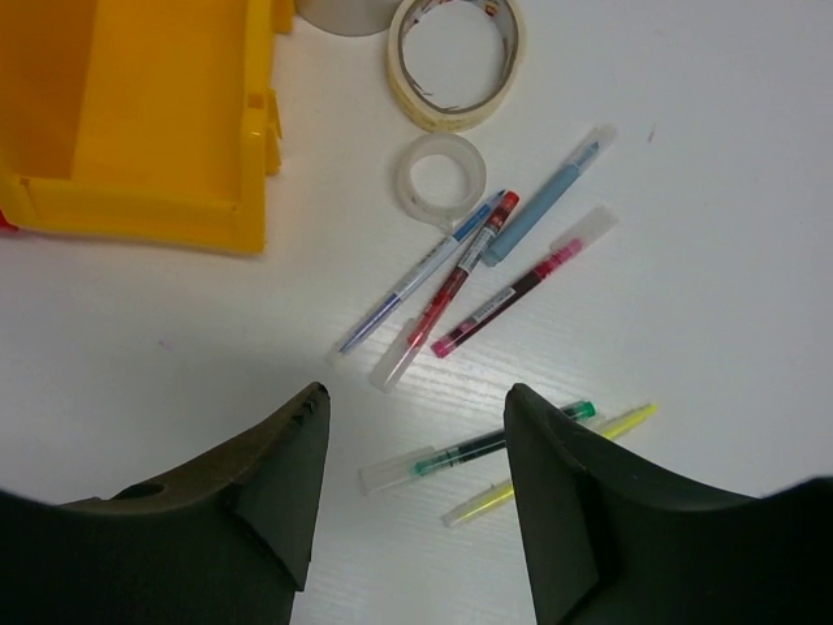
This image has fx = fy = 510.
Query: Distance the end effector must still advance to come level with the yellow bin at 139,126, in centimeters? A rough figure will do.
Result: 18cm
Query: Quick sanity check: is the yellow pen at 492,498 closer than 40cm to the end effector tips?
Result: yes
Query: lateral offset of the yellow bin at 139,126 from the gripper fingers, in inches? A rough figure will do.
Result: left by 6in
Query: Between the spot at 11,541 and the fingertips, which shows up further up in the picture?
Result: the fingertips
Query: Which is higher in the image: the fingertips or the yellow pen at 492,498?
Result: the fingertips
